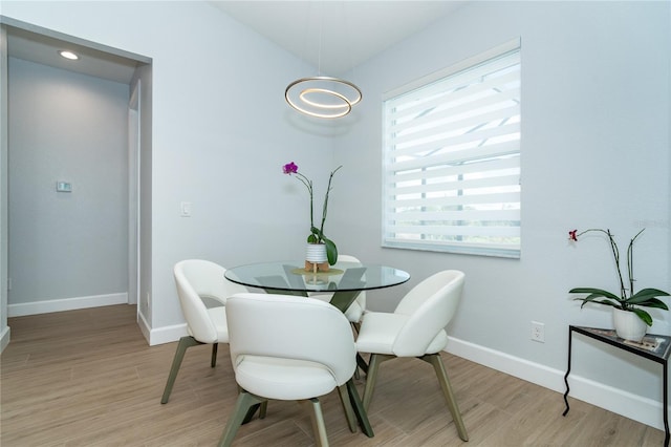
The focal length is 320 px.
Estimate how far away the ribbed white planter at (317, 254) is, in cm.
194.5
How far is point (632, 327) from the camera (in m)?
1.60
